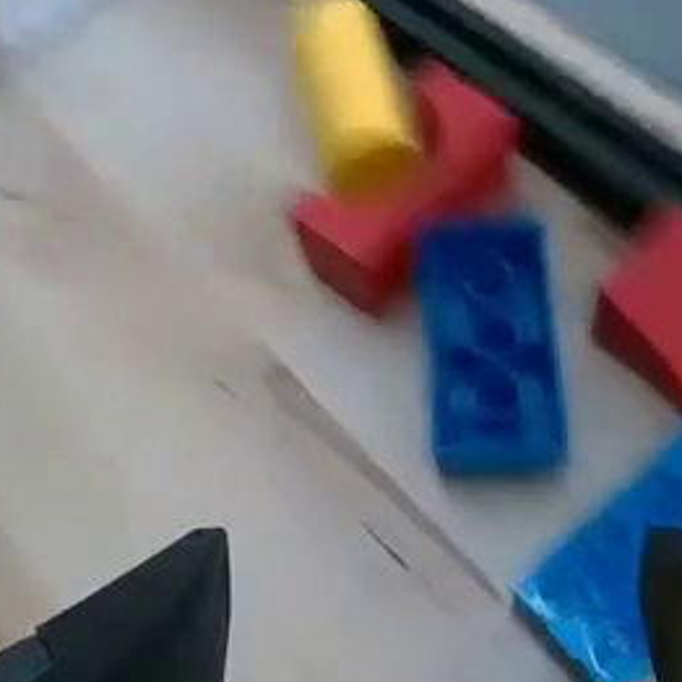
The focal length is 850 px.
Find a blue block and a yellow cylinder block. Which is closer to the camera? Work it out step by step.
Blue block: at (480, 274), depth ≈ 21.9 cm
Yellow cylinder block: at (347, 68), depth ≈ 24.4 cm
Depths: 21.9 < 24.4
Answer: blue block
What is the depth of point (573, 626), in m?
0.184
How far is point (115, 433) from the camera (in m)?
0.242
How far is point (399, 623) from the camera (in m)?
0.208
